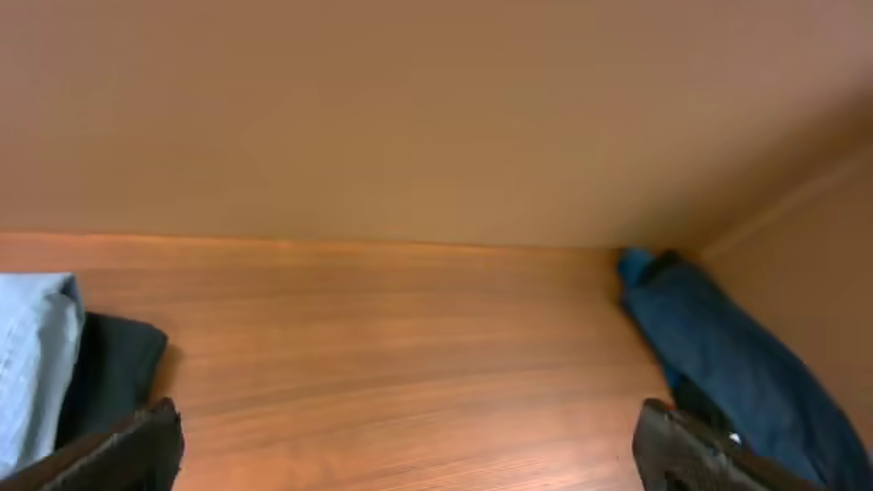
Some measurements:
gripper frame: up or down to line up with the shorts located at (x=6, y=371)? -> down
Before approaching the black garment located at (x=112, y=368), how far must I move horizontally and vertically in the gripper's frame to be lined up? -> 11.0 in left, then 8.4 in down
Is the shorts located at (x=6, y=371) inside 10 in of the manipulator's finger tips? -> no
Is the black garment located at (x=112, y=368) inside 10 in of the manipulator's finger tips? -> no
